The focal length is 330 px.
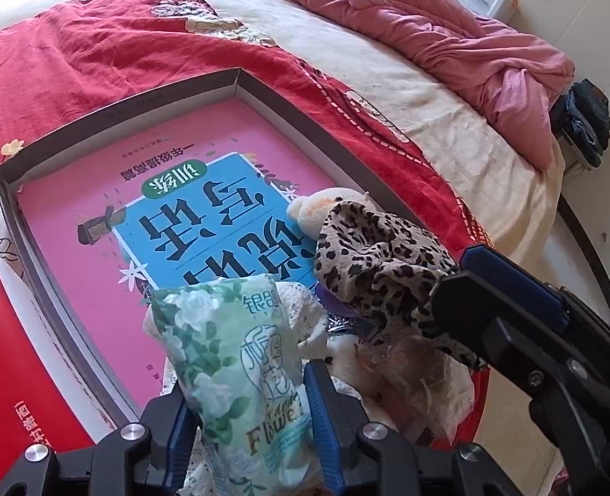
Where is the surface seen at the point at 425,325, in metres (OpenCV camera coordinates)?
(0.047, 0.028, 0.119)

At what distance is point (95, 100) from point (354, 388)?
0.991ft

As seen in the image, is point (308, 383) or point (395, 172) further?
point (395, 172)

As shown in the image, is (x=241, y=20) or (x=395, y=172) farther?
(x=241, y=20)

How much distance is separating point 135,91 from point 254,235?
189 mm

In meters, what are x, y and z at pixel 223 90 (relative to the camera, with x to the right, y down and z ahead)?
(-0.069, -0.145, 0.270)

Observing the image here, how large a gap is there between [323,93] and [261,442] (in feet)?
1.052

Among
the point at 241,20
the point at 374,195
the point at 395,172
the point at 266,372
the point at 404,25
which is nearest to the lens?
the point at 266,372

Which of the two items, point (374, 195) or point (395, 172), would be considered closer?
point (374, 195)

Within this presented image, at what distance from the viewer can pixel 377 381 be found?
0.150 meters

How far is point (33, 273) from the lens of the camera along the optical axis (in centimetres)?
12.9

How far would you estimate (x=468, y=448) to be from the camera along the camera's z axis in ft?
0.216

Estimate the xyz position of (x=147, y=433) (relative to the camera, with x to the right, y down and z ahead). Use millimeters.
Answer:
(-39, 47, 67)

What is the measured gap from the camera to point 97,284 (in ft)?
0.529

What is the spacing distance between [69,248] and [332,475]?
7.39 inches

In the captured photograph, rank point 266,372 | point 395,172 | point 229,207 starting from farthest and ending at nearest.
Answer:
point 395,172, point 229,207, point 266,372

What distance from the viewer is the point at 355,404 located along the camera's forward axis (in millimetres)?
90

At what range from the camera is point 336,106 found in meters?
0.316

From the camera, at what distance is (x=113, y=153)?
20.6cm

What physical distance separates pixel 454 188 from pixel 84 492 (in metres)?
0.381

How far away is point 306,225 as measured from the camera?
0.707 ft

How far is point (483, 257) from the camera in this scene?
130 millimetres

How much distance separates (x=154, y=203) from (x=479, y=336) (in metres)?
0.197
